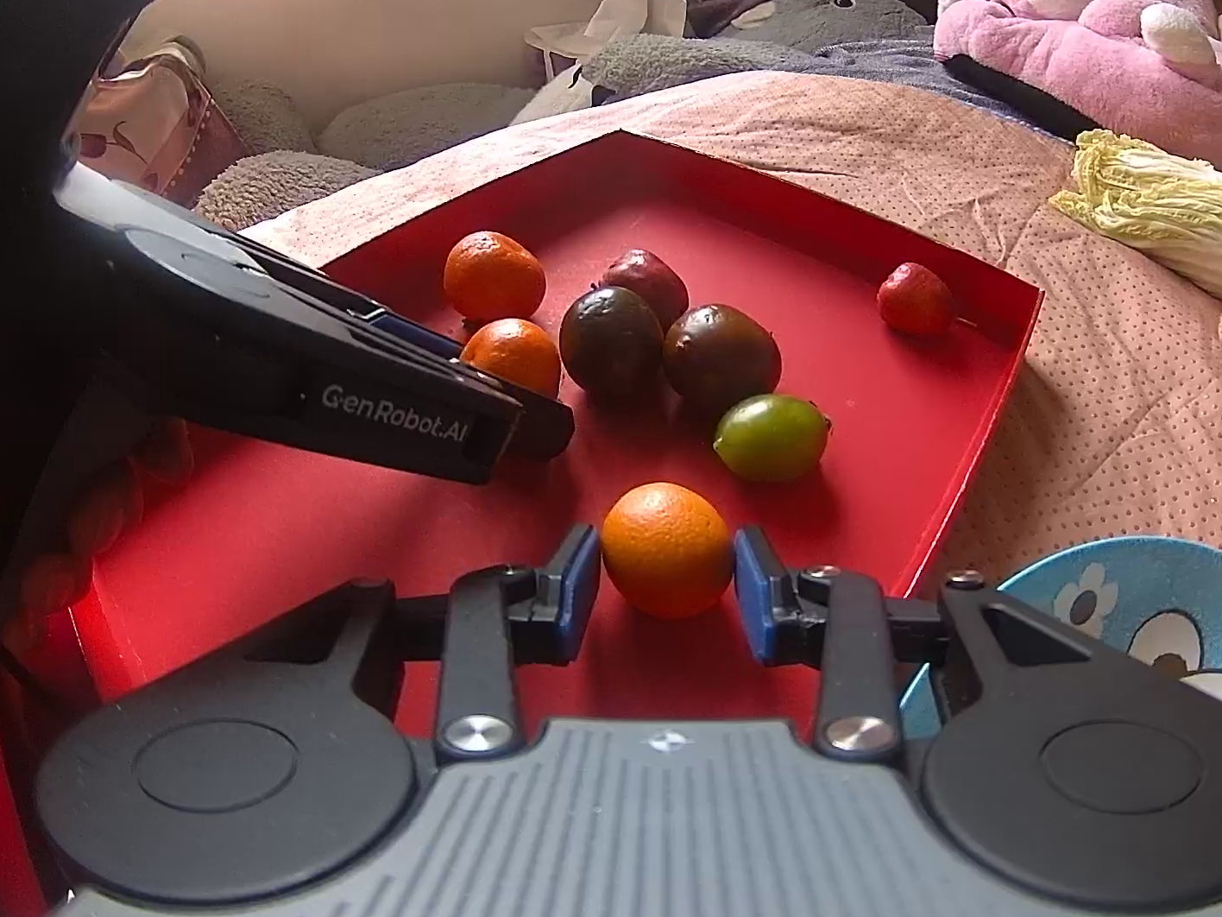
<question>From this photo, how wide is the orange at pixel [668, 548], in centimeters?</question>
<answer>3.2 cm</answer>
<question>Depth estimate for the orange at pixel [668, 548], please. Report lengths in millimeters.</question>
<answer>135 mm</answer>
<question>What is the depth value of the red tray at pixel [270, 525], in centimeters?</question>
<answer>18.0 cm</answer>
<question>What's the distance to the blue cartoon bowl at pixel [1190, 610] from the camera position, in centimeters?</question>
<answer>14.7 cm</answer>
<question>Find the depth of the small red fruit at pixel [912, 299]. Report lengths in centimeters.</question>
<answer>24.6 cm</answer>
